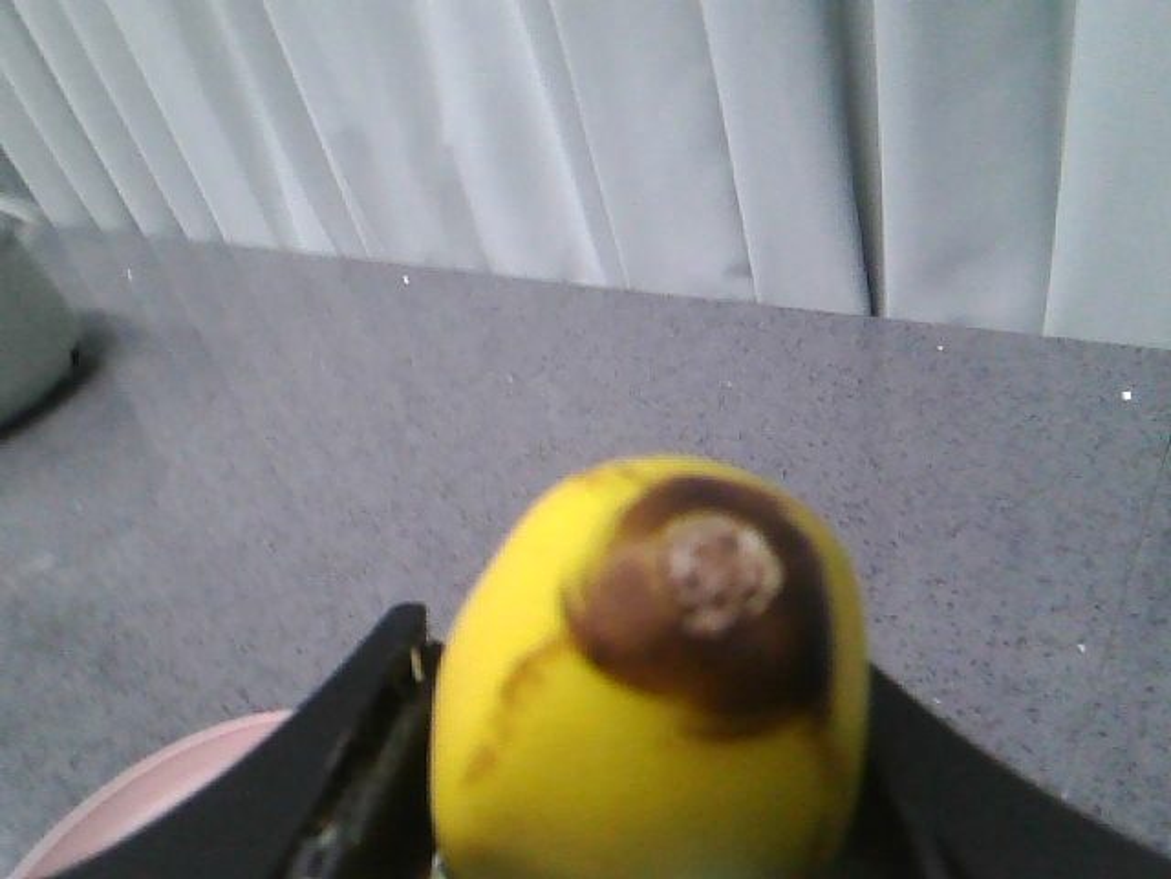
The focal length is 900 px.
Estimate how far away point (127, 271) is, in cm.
103.5
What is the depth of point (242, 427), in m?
0.691
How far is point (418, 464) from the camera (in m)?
0.601
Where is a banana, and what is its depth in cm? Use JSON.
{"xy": [652, 678], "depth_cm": 6.8}
